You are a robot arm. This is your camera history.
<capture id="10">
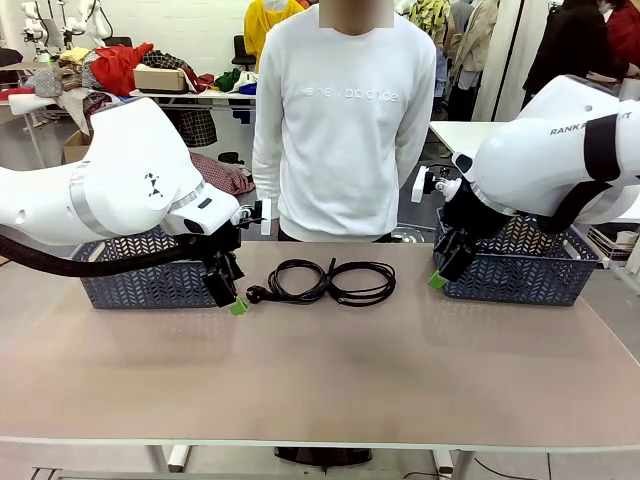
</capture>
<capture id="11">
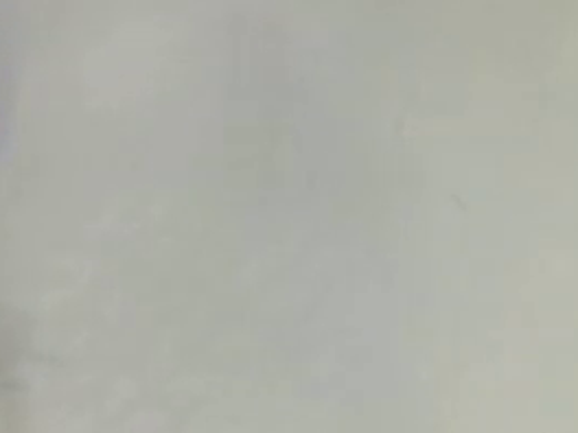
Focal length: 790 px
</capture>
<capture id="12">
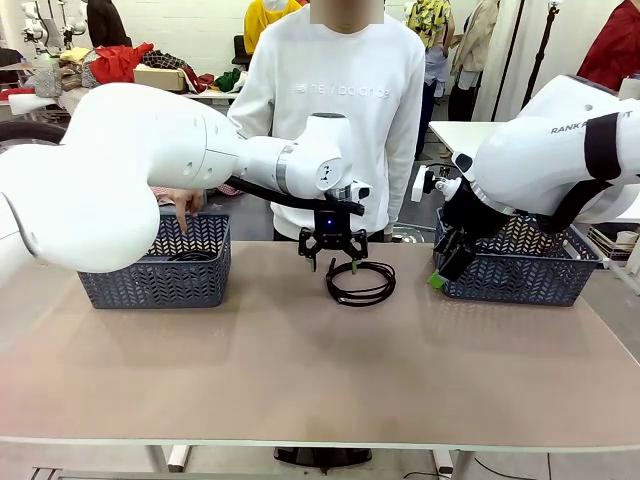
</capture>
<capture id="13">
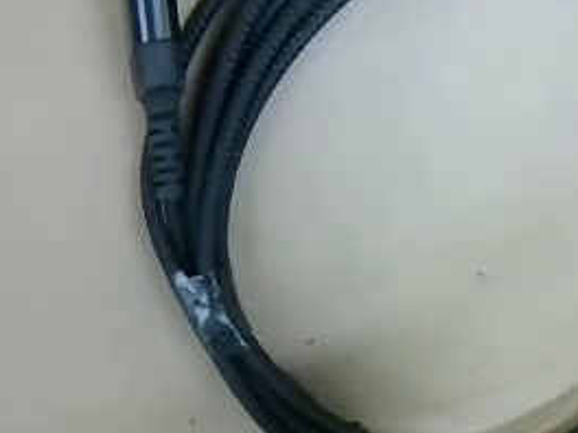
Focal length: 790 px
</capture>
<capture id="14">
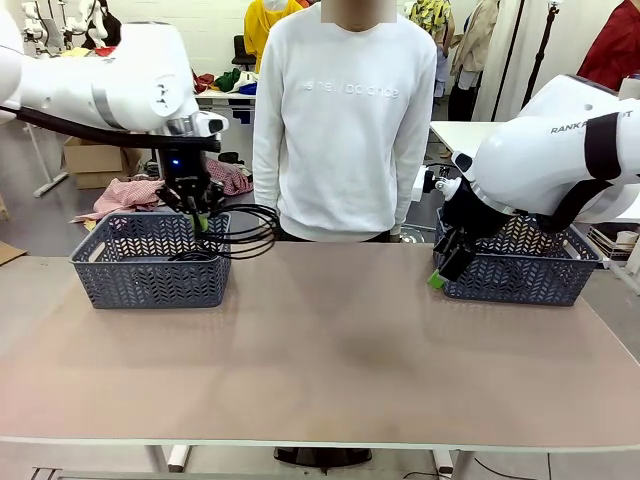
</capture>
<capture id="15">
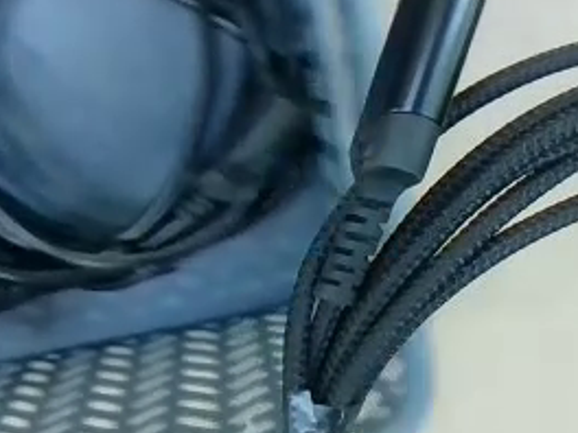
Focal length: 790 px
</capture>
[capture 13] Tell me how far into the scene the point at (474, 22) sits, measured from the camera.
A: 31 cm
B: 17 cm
B

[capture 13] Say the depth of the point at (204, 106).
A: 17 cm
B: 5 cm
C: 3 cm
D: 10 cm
A

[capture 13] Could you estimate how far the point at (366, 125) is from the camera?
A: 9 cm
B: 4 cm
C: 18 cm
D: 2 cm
C

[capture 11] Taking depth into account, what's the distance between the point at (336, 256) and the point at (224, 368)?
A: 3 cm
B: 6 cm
B

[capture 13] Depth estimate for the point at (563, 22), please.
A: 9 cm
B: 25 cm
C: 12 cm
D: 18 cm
D

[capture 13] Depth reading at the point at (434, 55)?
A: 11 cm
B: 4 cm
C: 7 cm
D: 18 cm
D

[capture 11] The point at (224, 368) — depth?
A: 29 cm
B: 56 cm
A

